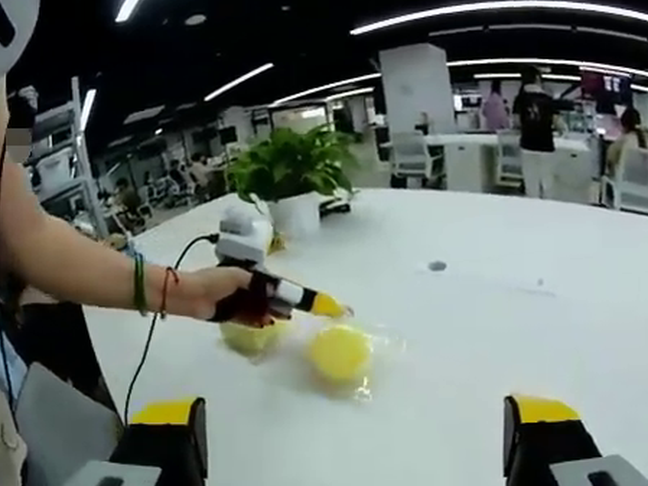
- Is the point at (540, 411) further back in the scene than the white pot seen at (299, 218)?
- no
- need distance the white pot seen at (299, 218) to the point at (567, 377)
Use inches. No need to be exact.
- 29 inches
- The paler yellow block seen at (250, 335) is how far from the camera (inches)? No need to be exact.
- 17 inches
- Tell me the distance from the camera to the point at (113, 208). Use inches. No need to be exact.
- 179 inches
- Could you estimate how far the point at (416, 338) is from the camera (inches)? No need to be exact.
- 16 inches
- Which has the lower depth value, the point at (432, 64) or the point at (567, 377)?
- the point at (567, 377)
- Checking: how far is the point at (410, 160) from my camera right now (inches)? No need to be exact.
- 133 inches
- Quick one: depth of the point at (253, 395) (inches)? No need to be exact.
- 14 inches
